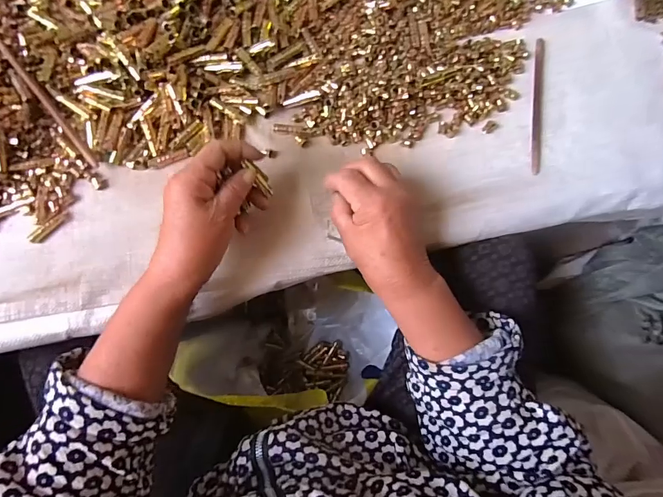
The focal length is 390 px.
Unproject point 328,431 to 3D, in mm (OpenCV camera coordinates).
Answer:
(-3, 174, 372)

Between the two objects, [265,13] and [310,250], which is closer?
[310,250]

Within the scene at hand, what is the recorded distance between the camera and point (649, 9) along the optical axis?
42.6 centimetres

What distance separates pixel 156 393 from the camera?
31.3 cm

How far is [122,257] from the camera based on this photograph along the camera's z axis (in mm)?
374

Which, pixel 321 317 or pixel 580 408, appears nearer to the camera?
pixel 580 408

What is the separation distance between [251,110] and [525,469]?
1.317 feet

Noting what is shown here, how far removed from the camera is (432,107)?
1.318ft

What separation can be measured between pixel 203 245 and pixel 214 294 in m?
0.086

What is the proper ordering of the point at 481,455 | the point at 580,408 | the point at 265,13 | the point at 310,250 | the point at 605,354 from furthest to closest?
the point at 605,354 → the point at 580,408 → the point at 265,13 → the point at 310,250 → the point at 481,455

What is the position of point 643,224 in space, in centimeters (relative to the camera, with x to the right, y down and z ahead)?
(46.0, -3.5, 58.9)

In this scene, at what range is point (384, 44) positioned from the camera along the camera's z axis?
413mm

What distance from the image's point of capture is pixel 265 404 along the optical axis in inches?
17.98

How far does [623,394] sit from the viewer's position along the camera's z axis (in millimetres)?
609

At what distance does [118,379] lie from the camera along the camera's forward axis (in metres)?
0.281

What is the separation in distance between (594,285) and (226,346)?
1.916 feet

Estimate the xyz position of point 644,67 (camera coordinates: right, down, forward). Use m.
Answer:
(0.323, -0.187, 0.415)

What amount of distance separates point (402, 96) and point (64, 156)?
348mm

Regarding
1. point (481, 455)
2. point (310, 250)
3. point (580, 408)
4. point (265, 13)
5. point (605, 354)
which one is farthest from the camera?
point (605, 354)

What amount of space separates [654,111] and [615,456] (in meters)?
0.395

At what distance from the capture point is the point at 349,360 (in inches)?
24.82

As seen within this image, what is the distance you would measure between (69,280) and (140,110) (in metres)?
0.179

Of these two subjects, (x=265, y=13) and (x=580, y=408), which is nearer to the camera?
(x=265, y=13)
